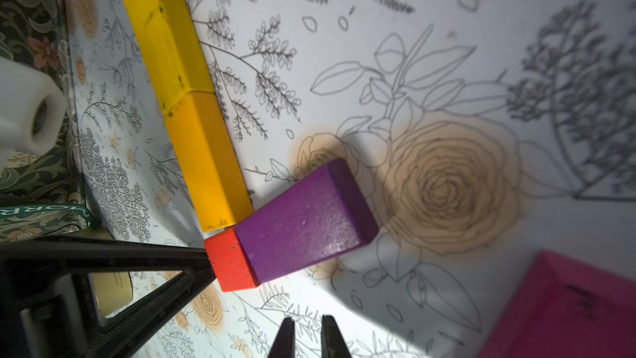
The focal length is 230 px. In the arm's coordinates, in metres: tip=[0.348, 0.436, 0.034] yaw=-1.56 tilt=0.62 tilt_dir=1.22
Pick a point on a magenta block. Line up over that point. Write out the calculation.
Magenta block: pixel (554, 329)
Going straight down, the gripper lands at: (326, 305)
Error right in the picture: about 0.070 m
Error up in the picture: about 0.024 m, after correcting for the viewing angle (in raw pixels, the point is below the landing spot)
Picture right, in the arm's axes = (cos(yaw), sin(yaw)) = (cos(-1.56), sin(-1.56)) = (0.011, -1.000)
Picture up, in the arm's axes = (-sin(yaw), cos(yaw)) = (1.000, 0.011)
Move = error right * picture right + error up * picture up = 0.070 * (0.011, -1.000) + 0.024 * (1.000, 0.011) = (0.025, -0.070) m
Goal = tip + move = (0.348, 0.436) + (0.025, -0.070) = (0.373, 0.366) m
Distance to move = sqrt(0.025^2 + (-0.070)^2) = 0.074 m
Already lined up (within 0.02 m)? 0.074 >= 0.02, so no
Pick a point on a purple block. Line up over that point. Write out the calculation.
Purple block: pixel (304, 225)
Going straight down, the gripper lands at: (326, 305)
Error right in the picture: about -0.001 m
Error up in the picture: about 0.042 m
Picture right, in the arm's axes = (cos(yaw), sin(yaw)) = (cos(-1.56), sin(-1.56)) = (0.011, -1.000)
Picture up, in the arm's axes = (-sin(yaw), cos(yaw)) = (1.000, 0.011)
Move = error right * picture right + error up * picture up = -0.001 * (0.011, -1.000) + 0.042 * (1.000, 0.011) = (0.042, 0.001) m
Goal = tip + move = (0.348, 0.436) + (0.042, 0.001) = (0.390, 0.437) m
Distance to move = sqrt(0.042^2 + 0.001^2) = 0.042 m
Already lined up (within 0.02 m)? 0.042 >= 0.02, so no
